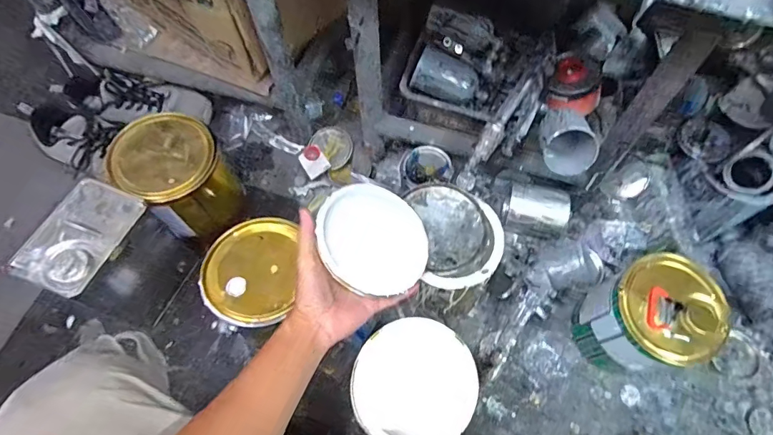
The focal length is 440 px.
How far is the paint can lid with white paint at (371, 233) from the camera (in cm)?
57.1
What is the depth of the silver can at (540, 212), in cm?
89.1
